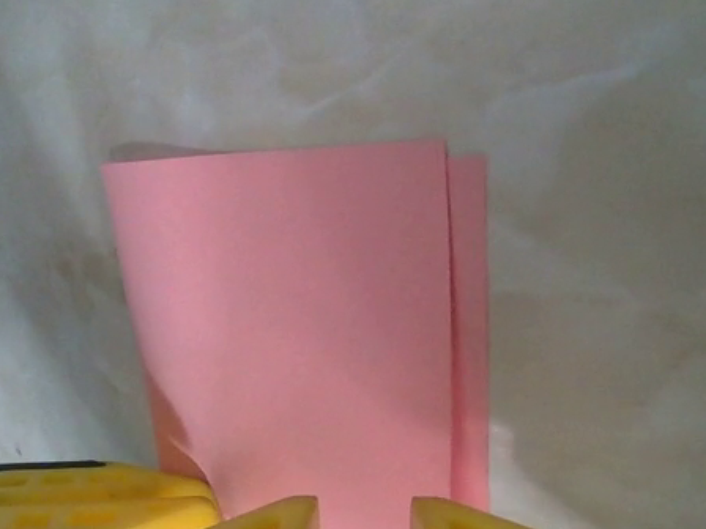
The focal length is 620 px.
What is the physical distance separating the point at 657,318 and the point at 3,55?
0.589ft

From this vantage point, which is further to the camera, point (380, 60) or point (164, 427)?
point (164, 427)

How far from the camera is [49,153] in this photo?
172mm

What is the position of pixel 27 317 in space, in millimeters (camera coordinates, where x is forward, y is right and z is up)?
(210, -110, -18)

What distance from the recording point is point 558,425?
0.092m

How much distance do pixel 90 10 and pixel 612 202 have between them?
0.123 metres

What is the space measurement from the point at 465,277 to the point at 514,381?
0.018m

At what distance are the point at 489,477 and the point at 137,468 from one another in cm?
10.7

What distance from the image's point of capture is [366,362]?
0.114 m

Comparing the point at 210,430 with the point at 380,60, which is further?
the point at 210,430

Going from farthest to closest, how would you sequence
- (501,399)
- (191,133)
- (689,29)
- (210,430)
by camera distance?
(210,430)
(191,133)
(501,399)
(689,29)

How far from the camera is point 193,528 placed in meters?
0.142

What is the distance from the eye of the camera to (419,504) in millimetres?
85

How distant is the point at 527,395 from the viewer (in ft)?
0.308

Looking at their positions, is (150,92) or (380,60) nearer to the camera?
(380,60)

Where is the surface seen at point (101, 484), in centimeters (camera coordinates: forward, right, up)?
(15.5, -6.4, -5.6)

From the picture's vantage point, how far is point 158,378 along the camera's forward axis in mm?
163

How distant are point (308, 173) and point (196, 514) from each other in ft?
0.285

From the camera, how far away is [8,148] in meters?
0.188

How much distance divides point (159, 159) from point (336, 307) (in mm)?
56

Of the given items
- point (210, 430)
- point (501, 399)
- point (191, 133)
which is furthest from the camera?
point (210, 430)

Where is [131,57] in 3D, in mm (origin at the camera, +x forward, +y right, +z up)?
(138, -48, 45)

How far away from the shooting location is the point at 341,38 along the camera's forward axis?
101mm
